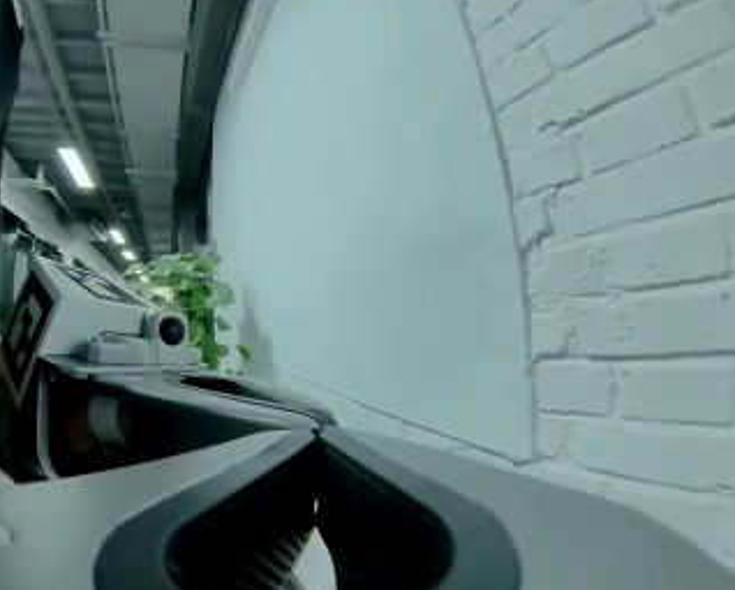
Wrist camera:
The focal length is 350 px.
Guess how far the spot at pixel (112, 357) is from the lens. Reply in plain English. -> The camera is 0.147 meters from the spot at pixel (112, 357).
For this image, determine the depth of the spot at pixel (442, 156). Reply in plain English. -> Maybe 0.511 meters.
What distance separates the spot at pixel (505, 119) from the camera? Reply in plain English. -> Approximately 0.410 meters.
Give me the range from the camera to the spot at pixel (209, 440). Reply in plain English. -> 0.120 meters or so.
